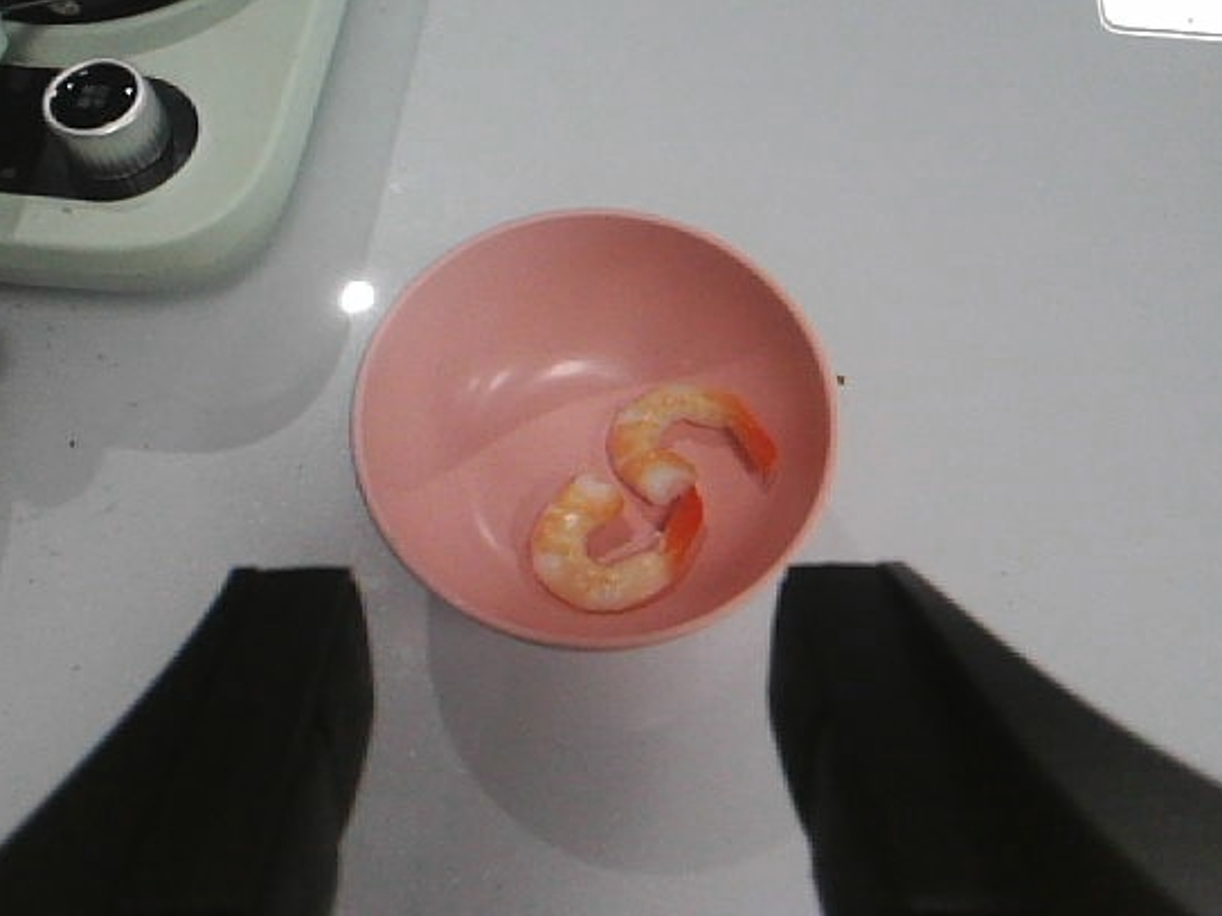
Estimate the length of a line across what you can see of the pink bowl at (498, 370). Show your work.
Real size ~ 13.2 cm
Edges: (354, 429), (836, 429)
Size in pixels = 836 - 354 = 482 px
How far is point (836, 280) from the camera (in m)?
0.394
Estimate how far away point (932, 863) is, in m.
0.078
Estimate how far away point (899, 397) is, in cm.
37.1
